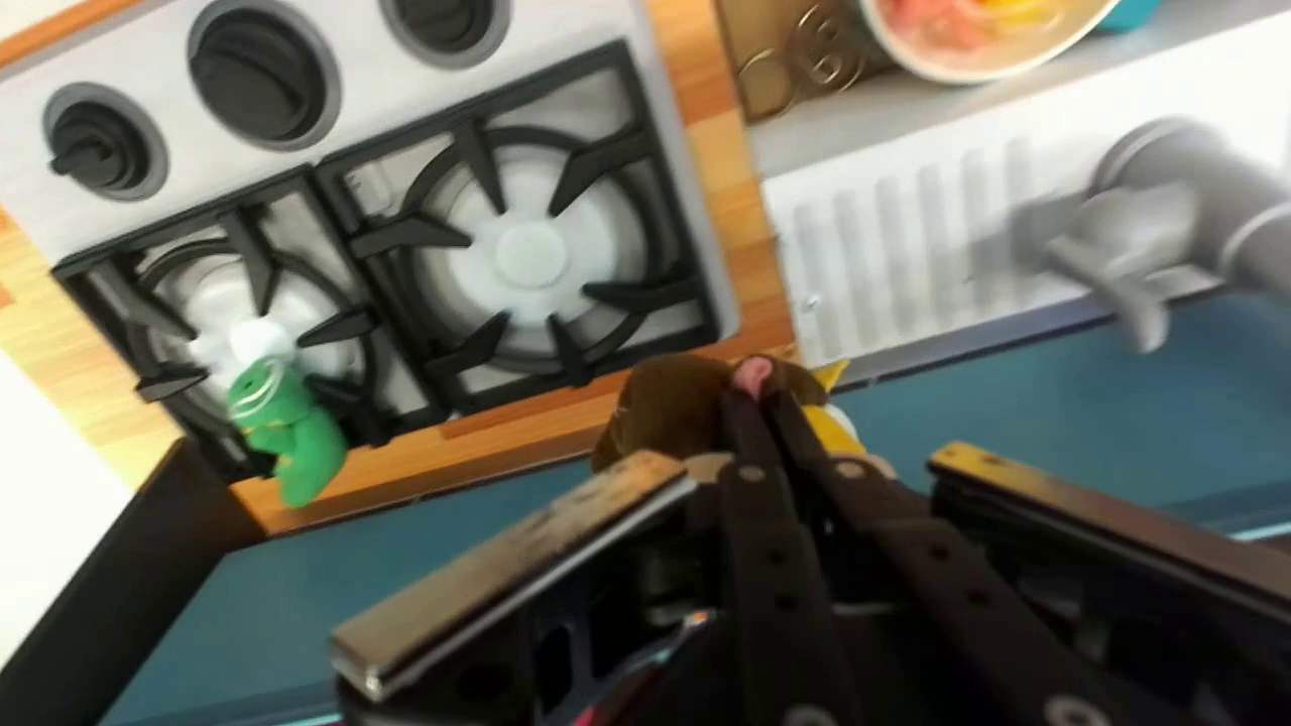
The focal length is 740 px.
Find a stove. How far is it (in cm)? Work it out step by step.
Location: (365, 188)
Edge pixels: (63, 283), (674, 102)
Apparent span = √((674 − 63)² + (283 − 102)²) = 637 px
Real span ≈ 28.2 cm
Distance = focal length × real span / apparent span = 740 × 28.2 / 637 = 32.8 cm
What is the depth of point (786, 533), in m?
0.100
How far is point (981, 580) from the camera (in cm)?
9.0
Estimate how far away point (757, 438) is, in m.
0.135
